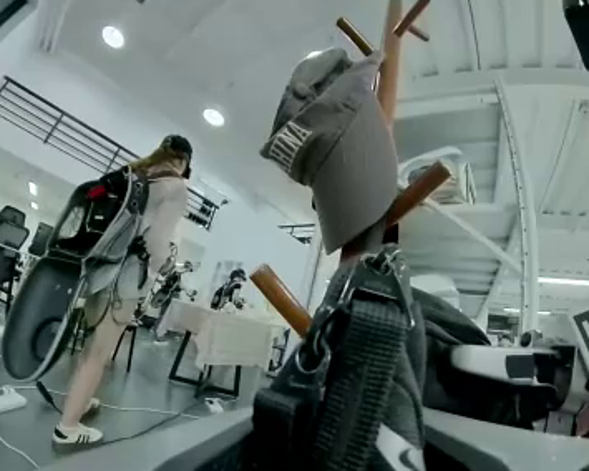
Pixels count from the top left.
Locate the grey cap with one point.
(332, 138)
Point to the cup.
Not found.
